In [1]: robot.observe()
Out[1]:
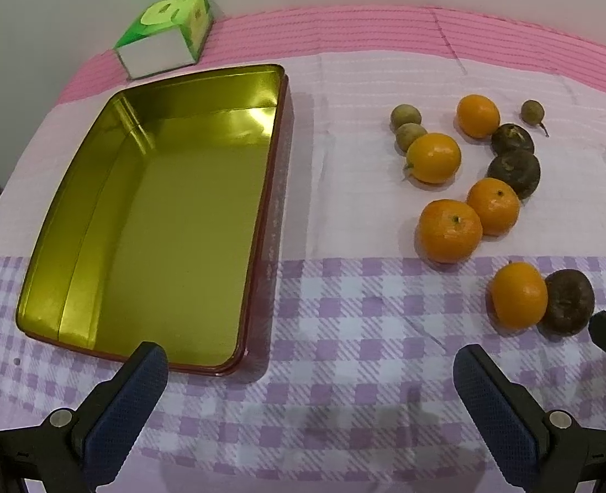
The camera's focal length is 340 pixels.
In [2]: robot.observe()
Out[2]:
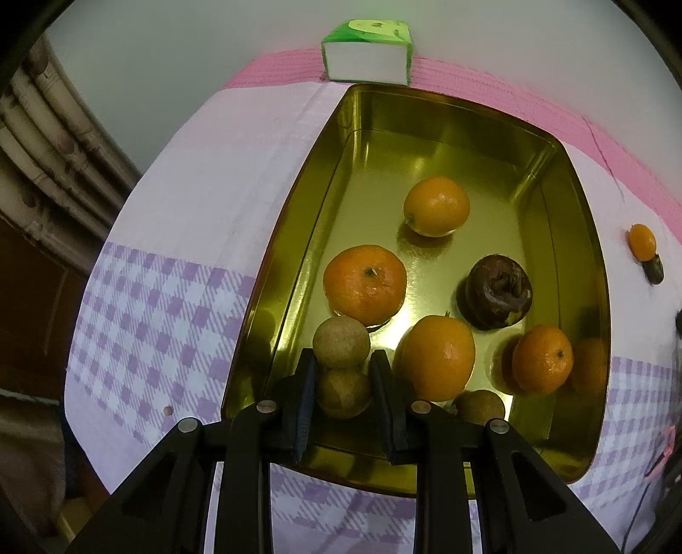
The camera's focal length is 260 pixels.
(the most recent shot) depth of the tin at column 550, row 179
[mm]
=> 150 mm
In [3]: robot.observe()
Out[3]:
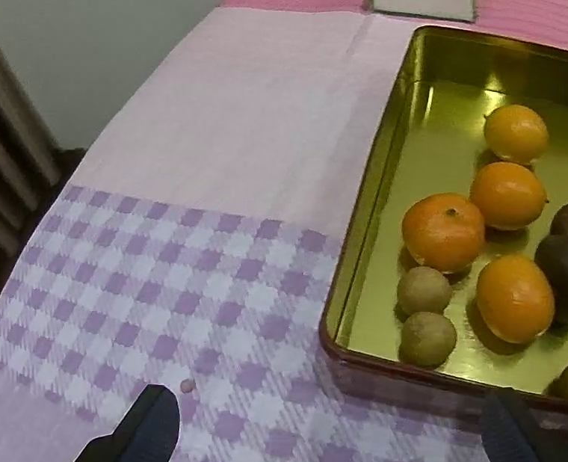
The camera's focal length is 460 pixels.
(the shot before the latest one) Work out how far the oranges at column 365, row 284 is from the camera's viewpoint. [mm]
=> 114 mm
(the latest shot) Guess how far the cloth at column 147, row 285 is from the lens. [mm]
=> 248 mm
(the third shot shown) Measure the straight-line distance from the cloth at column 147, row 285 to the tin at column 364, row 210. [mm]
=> 126 mm
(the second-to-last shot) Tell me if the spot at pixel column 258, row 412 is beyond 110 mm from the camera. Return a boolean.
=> false
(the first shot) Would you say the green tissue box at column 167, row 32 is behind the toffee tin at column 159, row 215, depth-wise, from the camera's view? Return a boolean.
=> true
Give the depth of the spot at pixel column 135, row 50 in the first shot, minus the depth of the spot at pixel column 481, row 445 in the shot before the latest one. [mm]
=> 264 mm
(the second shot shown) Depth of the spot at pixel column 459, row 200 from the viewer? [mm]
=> 131 mm
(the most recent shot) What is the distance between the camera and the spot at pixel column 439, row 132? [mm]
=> 279 mm
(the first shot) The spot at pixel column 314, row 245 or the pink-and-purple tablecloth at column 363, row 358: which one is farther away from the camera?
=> the spot at pixel column 314, row 245
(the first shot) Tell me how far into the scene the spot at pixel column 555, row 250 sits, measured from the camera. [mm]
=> 198 mm
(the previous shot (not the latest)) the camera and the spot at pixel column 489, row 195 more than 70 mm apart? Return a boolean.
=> true
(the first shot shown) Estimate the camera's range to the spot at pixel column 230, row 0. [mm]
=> 386 mm
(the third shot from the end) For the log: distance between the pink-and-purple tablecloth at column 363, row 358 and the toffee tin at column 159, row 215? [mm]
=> 184 mm
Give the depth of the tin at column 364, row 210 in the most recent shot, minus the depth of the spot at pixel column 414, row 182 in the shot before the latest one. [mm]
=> 38 mm
